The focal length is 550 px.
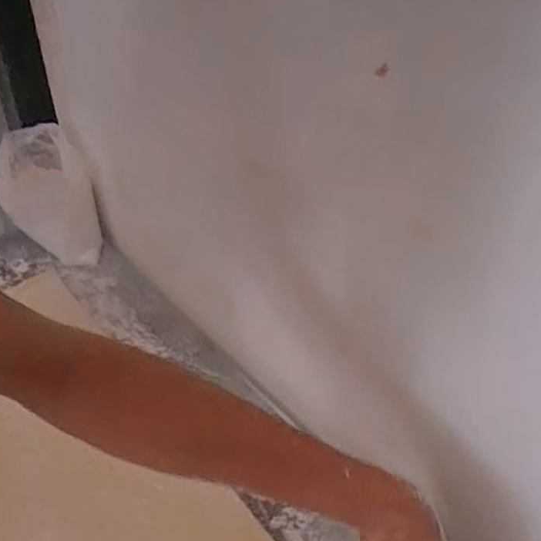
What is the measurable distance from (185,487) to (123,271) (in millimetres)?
372

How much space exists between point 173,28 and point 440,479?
1.424 ft

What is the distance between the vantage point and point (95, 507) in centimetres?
48.8

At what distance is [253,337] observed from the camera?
0.59 metres

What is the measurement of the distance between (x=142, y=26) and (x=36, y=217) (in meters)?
0.40

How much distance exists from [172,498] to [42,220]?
495 mm

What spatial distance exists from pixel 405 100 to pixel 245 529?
1.300 feet

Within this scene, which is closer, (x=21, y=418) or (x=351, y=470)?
(x=351, y=470)

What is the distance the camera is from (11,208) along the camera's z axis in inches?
31.16

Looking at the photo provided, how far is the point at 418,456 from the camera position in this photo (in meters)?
0.47

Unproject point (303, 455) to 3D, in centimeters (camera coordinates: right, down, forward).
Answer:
(2.2, 12.4, 36.5)

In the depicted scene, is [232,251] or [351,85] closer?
[351,85]

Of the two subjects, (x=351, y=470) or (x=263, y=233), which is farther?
(x=263, y=233)

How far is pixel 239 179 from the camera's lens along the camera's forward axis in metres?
0.47

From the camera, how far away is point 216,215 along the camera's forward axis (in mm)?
554

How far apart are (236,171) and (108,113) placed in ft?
0.94

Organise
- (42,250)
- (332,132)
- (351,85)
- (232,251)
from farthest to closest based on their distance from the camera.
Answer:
(42,250) → (232,251) → (332,132) → (351,85)

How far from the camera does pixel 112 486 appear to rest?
502 millimetres

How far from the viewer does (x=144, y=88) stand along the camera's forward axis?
0.57 m

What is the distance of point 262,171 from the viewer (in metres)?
0.44

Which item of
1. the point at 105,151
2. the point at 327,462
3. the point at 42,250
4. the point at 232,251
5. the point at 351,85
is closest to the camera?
the point at 351,85

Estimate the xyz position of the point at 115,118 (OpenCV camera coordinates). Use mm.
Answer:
(-191, -188, 672)

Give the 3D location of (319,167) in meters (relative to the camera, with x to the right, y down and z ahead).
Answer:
(0.033, -0.069, 0.372)
